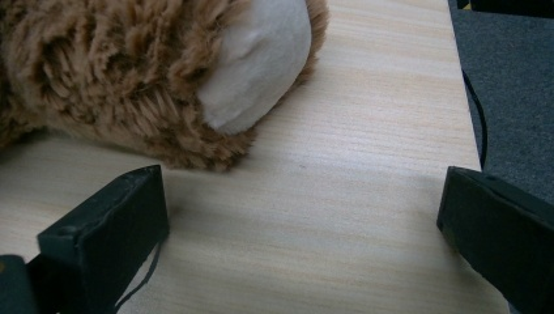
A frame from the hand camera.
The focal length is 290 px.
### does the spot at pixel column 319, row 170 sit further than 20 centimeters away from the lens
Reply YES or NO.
NO

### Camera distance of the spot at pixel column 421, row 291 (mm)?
88 millimeters

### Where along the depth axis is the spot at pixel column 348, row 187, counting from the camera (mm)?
103 millimeters

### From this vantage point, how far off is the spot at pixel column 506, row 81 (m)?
0.924 meters

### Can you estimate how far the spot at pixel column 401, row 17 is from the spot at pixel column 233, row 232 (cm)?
13.5 centimeters

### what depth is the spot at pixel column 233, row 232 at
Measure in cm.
9.6 centimeters

